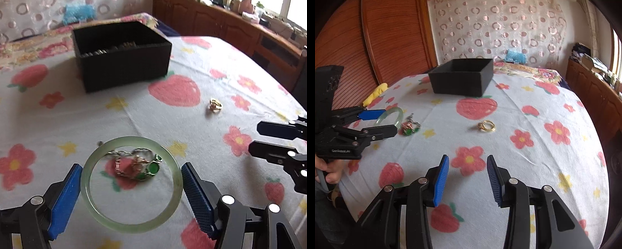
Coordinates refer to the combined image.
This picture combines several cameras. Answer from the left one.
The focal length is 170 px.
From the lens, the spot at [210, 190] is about 8.6 cm away.
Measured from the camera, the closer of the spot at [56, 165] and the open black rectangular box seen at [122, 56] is the spot at [56, 165].
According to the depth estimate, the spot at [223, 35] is 128.1 cm from the camera.
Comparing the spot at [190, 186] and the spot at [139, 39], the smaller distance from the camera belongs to the spot at [190, 186].
